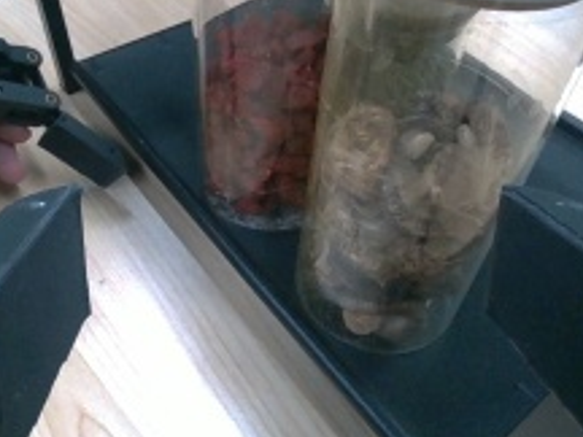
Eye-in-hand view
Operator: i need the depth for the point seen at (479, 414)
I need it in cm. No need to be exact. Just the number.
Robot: 21
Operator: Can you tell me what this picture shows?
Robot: Two clear containers, one with dark red pieces and one with pale brownish dried pieces, stand on a black surface above light wood, with dark gripper jaws at the edges.
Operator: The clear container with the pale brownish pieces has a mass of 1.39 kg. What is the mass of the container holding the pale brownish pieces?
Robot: 1.39 kg
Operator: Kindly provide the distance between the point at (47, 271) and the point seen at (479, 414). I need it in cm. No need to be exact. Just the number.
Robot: 18
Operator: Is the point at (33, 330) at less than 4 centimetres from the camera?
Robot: nope
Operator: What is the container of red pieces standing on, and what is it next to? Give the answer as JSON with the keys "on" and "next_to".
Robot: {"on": "black shelf or tray", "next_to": "clear container of pale brownish pieces"}
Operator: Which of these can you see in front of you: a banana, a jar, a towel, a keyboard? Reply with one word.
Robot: Jar
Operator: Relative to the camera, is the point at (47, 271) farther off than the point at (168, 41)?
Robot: nope
